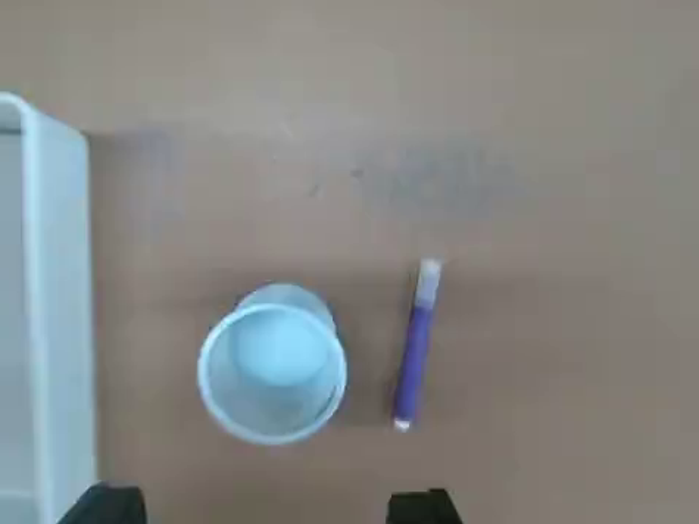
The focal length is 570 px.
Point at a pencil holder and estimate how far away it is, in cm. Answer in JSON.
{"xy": [270, 364], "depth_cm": 44.4}
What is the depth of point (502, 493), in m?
0.471
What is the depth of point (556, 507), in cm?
47.3
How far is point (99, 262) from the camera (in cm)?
43.4
